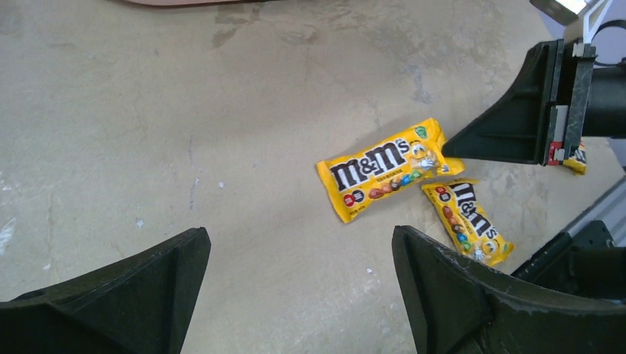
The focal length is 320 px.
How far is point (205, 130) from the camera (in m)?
0.288
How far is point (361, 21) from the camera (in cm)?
39.2
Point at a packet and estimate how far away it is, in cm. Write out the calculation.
Position in the image: (362, 177)
Endpoints: (328, 194), (445, 142)
Size in the image = √((445 − 328)² + (194 − 142)²) = 128 px
Actual size ≈ 12.8 cm
Depth = focal length × actual size / size in the image = 320 × 12.8 / 128 = 32.0 cm
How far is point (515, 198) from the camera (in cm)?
41.9
